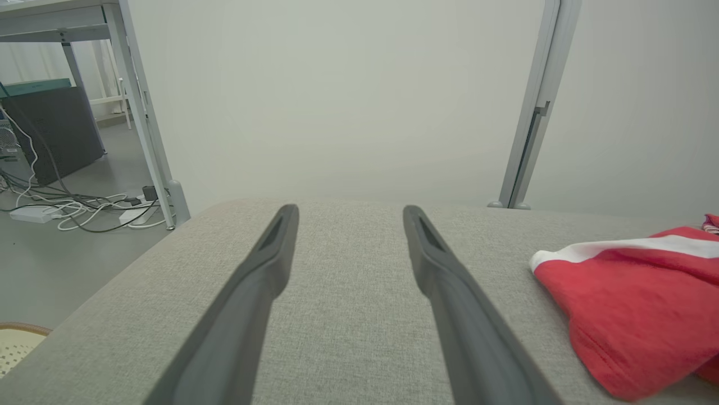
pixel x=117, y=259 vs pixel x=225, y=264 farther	pixel x=117, y=259
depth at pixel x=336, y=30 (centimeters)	61.6
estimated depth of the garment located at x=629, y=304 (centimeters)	20.1
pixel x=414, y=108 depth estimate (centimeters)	66.6
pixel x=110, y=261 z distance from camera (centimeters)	89.7
